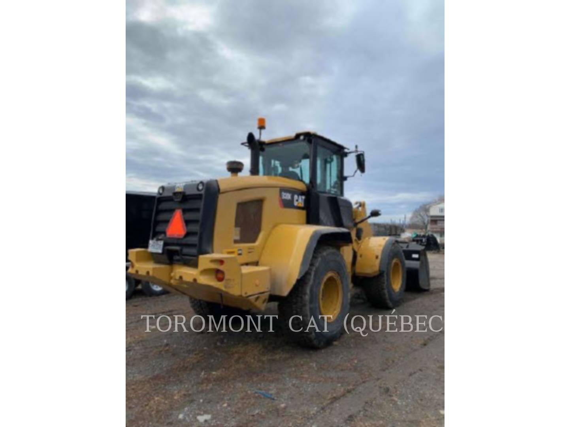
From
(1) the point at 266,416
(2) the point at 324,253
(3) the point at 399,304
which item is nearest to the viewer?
(1) the point at 266,416

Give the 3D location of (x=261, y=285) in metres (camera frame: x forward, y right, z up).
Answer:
(3.57, -0.22, -0.70)

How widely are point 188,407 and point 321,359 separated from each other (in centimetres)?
150

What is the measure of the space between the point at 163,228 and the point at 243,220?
3.03ft

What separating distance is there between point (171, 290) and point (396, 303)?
387cm

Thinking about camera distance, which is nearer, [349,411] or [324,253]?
[349,411]

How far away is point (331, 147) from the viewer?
18.0ft

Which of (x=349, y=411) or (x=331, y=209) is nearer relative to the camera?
(x=349, y=411)

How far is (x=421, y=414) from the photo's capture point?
2.85 metres

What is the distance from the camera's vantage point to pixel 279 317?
407 centimetres

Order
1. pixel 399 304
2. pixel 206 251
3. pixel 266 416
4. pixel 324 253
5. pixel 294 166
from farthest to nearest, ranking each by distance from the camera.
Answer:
pixel 399 304 > pixel 294 166 > pixel 324 253 > pixel 206 251 > pixel 266 416

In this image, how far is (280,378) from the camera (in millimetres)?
3484

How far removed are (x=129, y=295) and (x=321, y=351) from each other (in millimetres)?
4837

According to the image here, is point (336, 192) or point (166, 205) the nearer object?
point (166, 205)

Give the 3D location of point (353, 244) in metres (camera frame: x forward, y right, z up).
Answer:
(5.73, 1.07, -0.48)

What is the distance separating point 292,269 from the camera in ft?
12.3

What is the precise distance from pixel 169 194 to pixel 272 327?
7.54ft

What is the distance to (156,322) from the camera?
18.1ft

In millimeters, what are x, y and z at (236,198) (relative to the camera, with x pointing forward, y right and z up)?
(3764, -497, 152)

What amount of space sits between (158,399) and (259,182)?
2.29m

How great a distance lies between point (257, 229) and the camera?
4.03 metres

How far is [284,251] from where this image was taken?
3.91 meters

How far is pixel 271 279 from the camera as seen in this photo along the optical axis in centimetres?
380
